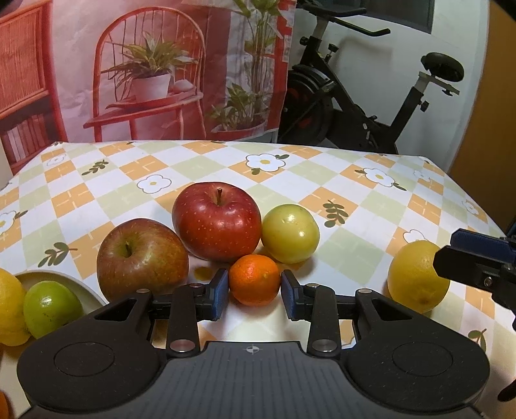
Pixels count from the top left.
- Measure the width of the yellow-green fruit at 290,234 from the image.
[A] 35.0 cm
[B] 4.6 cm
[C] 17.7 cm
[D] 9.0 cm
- [B] 4.6 cm
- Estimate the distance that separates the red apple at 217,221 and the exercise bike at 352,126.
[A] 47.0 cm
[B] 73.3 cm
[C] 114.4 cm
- [C] 114.4 cm
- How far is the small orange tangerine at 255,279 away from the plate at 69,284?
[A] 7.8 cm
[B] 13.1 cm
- [B] 13.1 cm
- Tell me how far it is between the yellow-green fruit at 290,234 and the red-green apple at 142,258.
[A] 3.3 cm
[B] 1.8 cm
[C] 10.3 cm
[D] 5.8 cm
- [C] 10.3 cm
